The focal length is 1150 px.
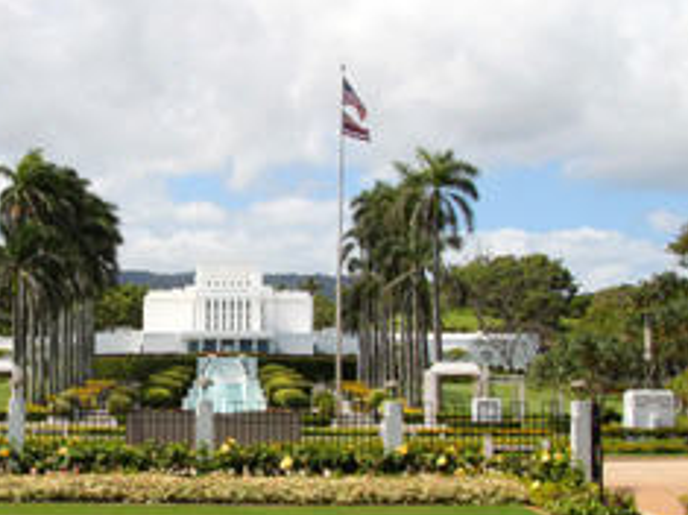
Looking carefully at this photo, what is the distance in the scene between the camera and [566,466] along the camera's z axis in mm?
16454

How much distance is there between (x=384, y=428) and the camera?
18515mm

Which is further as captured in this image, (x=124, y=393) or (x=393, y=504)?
(x=124, y=393)

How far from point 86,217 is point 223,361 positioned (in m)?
22.1

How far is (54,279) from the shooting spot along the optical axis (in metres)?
38.6

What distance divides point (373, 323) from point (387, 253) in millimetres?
8032

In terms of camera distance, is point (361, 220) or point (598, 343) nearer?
point (598, 343)

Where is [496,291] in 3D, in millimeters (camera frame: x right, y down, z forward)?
(9606, 2215, 75771)

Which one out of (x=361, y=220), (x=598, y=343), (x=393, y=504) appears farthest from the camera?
(x=361, y=220)

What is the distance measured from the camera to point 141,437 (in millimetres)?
19216

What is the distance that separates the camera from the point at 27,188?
38190 mm

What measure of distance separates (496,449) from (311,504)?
224 inches

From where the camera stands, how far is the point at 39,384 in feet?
132

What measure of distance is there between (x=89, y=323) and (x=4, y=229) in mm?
17437

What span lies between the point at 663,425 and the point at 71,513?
19.2 m

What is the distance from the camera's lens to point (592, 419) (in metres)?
16.2

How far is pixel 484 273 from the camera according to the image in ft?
257

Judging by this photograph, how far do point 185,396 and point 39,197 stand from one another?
1173cm

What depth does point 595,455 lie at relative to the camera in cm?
1636

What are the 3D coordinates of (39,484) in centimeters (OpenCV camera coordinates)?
(-425, 317, 1563)

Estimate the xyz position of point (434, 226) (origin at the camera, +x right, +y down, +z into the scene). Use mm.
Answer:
(3047, -1037, 40518)

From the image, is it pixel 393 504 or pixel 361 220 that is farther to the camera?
pixel 361 220

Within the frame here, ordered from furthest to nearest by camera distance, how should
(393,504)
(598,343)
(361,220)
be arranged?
(361,220) > (598,343) > (393,504)
